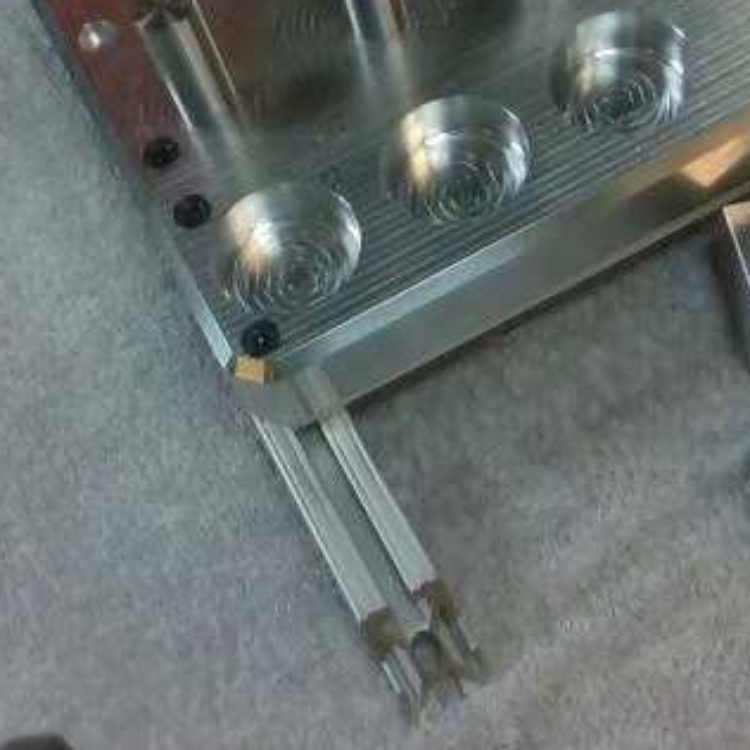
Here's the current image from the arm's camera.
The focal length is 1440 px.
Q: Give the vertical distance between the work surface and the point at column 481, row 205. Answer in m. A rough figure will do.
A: 0.05m
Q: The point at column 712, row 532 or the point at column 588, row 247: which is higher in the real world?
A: the point at column 588, row 247
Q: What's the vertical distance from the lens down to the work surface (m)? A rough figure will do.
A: 0.38m
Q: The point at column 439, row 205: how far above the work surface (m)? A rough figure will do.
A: 0.05m
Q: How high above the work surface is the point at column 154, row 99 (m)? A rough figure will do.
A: 0.06m
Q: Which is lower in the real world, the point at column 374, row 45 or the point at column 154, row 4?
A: the point at column 374, row 45
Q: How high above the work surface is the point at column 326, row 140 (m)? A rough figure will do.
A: 0.06m
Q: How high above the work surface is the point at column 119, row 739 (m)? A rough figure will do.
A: 0.00m
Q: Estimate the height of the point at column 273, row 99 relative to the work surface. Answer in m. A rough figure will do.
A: 0.06m
